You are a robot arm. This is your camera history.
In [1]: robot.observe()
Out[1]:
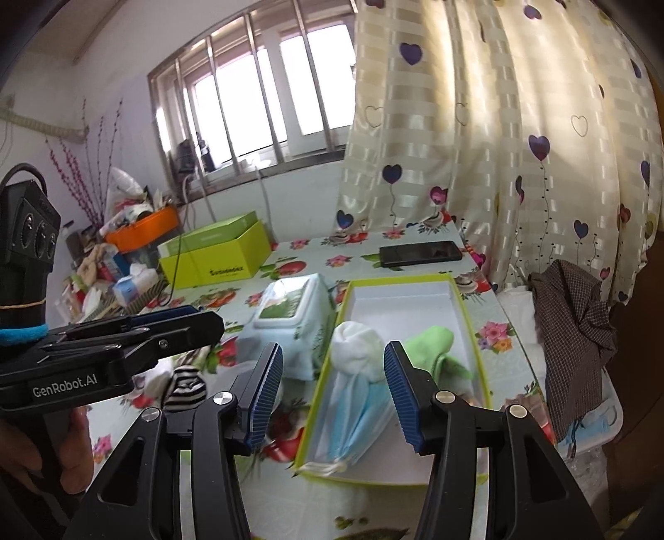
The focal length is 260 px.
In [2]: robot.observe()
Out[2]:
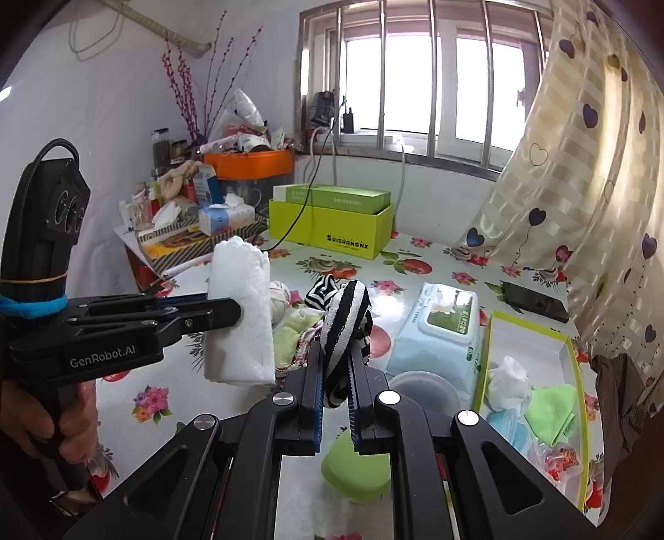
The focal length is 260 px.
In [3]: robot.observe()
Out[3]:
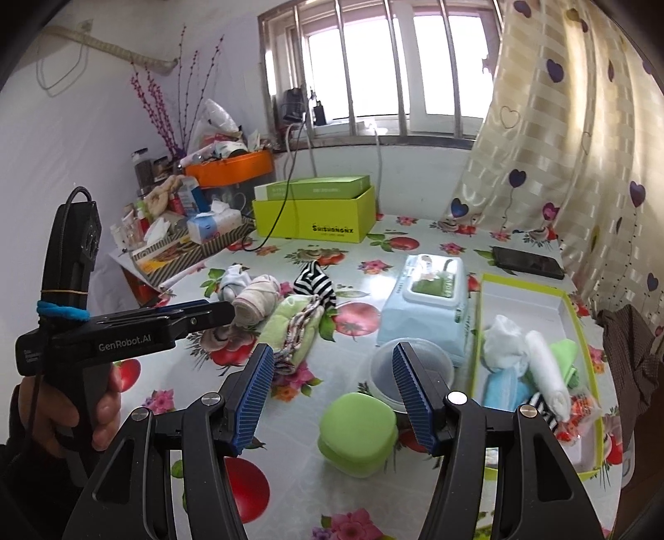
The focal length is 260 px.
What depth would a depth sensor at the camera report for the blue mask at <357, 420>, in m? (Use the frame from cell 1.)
0.189
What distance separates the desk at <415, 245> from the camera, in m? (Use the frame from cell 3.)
0.505
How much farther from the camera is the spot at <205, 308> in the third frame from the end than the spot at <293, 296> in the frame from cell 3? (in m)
0.143
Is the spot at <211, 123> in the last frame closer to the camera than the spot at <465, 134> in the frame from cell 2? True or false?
false
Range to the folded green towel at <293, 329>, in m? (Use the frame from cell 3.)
0.273
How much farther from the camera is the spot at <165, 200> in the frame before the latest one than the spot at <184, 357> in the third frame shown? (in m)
0.424
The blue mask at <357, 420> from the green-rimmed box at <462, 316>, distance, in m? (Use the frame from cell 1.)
0.178
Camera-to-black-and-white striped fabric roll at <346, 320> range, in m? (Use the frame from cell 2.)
0.112
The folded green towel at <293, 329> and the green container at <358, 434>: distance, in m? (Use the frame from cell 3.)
0.149
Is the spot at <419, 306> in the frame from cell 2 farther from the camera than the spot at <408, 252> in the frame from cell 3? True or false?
false
